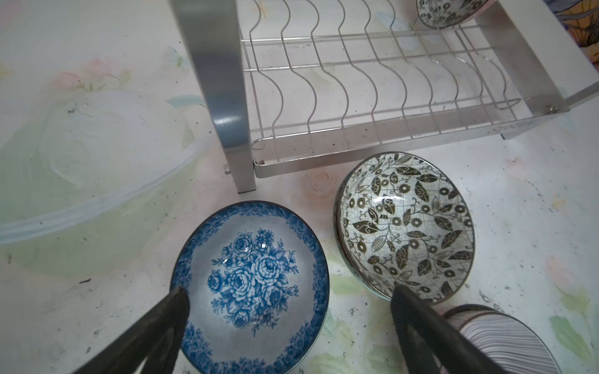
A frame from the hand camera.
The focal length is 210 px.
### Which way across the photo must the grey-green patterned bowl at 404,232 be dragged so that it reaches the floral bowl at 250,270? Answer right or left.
Left

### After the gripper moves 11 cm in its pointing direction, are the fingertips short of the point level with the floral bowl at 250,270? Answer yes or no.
No

